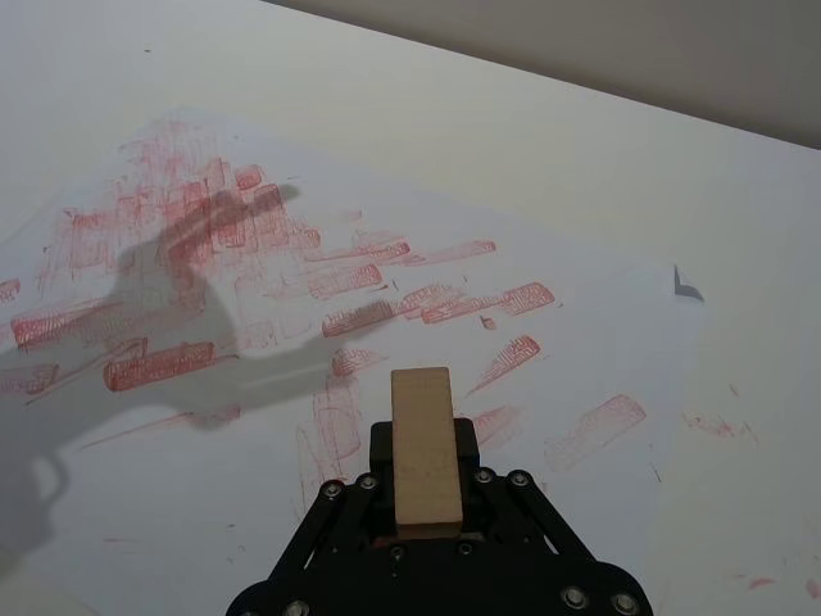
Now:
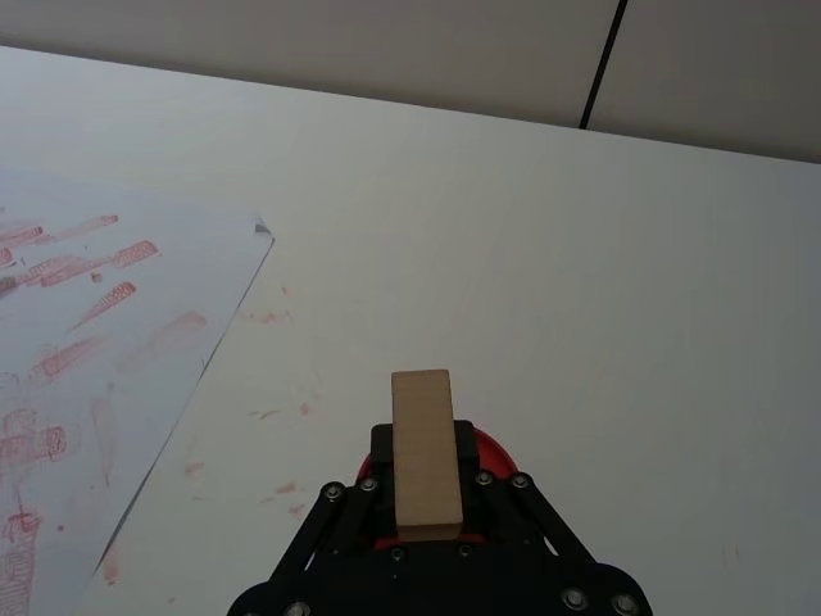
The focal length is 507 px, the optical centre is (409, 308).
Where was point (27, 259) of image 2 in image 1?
[399, 284]
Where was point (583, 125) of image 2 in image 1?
out of view
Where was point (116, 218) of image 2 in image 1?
[493, 246]
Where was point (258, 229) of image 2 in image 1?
[680, 290]
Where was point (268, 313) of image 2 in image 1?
[724, 418]
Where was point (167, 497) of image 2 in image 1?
out of view
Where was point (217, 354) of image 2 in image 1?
[670, 466]
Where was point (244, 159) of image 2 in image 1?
[634, 193]
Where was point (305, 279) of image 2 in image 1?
[762, 376]
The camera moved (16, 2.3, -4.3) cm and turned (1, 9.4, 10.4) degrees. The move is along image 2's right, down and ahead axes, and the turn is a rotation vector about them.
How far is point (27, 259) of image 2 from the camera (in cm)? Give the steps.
Match in image 1: (399, 284)
Lens distortion: small
Without the rotation = (399, 284) rotated by (-1, -9.4, -10.4) degrees = (312, 302)
Disparity in x = 312 − 27 = 285 px
Pixels from centre = 312 − 409 = -97 px
Depth = (focal length × move right − pixels from centre × move ahead) ÷ disparity = (507 × 16 − (-97) × (-4.3)) ÷ 285 = (8112 − 417.1) ÷ 285 = 7694.9 ÷ 285 = 27.0 cm
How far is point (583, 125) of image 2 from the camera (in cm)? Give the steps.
Match in image 1: out of view, so can't triangulate
Estimated depth ≈ 32.3 cm
